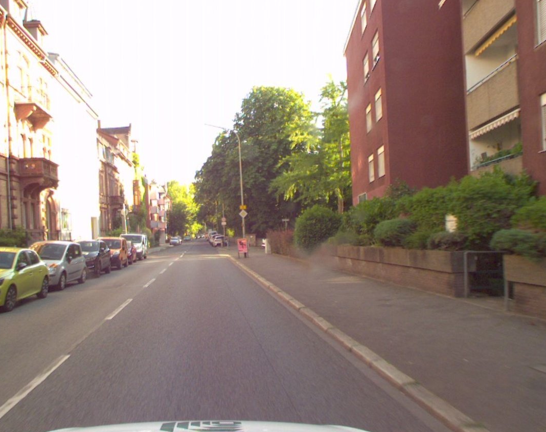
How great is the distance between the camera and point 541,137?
14.5 meters

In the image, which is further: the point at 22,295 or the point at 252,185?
the point at 252,185

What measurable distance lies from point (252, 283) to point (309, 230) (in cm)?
755

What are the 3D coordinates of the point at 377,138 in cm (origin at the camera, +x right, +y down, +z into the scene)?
(503, -380, 2647)

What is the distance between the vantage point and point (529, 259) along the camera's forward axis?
25.7 ft

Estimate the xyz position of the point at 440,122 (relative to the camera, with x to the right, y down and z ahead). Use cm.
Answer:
(722, -407, 2392)

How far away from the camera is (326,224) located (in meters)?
23.3

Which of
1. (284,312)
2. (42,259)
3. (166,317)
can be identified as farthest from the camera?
(42,259)

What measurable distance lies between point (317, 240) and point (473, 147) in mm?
7215

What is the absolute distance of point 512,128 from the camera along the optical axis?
19.6 m

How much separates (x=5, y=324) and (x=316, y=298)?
655cm

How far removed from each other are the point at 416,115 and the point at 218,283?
516 inches

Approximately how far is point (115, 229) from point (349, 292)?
44953mm

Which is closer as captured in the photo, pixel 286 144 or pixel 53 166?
pixel 53 166

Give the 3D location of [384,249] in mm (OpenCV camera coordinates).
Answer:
(2849, 893, 13909)

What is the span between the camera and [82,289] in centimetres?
1485

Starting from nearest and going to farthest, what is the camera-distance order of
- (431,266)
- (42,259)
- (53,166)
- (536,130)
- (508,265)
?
(508,265) → (431,266) → (42,259) → (536,130) → (53,166)

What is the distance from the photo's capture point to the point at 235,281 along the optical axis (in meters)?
16.6

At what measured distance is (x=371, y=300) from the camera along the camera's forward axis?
10.7 metres

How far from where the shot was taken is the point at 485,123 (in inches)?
764

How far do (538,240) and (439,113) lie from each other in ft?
56.4

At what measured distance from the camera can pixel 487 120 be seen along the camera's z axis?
18.0 m

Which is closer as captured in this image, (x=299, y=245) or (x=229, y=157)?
(x=299, y=245)
